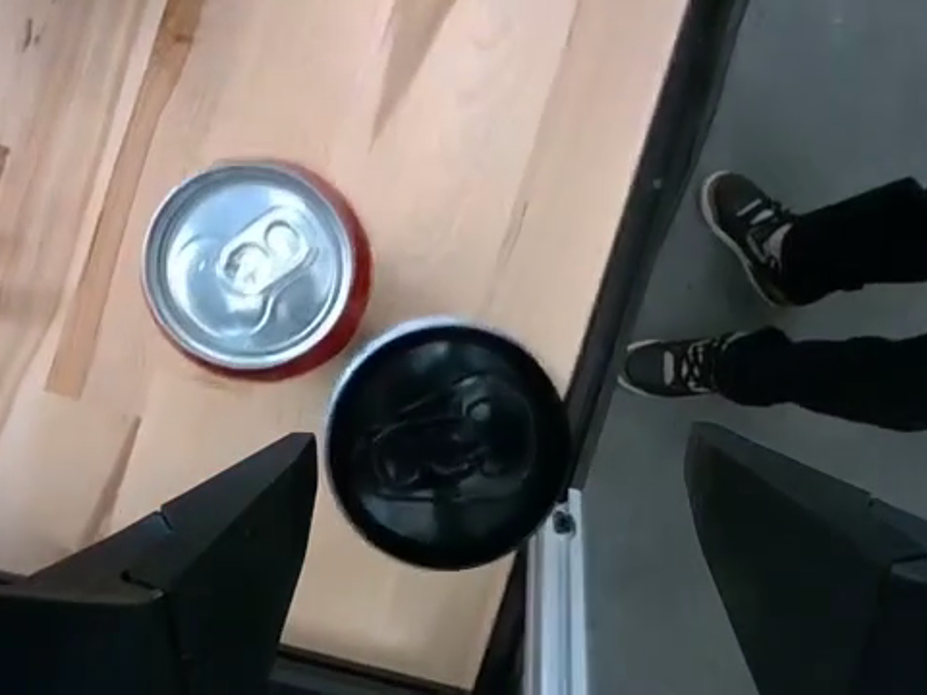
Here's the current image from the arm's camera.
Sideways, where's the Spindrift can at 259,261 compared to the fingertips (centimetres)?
left 5.6 cm
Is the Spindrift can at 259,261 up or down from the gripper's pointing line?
up
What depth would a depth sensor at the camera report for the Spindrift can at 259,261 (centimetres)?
16.4 cm
